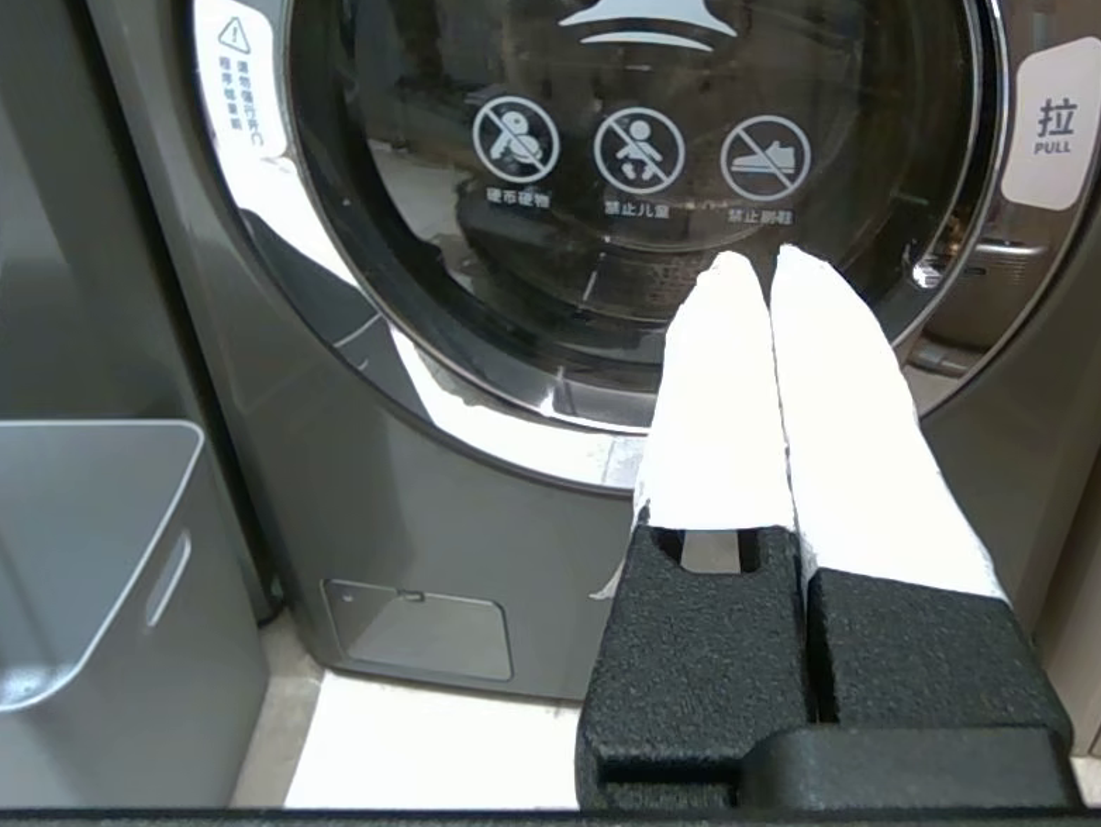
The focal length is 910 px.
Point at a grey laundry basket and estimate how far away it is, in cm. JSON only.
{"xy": [27, 669], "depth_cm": 86.4}
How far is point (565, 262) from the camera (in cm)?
59.1
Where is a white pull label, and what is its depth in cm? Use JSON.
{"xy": [1059, 71], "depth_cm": 49.9}
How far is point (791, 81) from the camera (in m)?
0.523
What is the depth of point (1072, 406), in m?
0.635
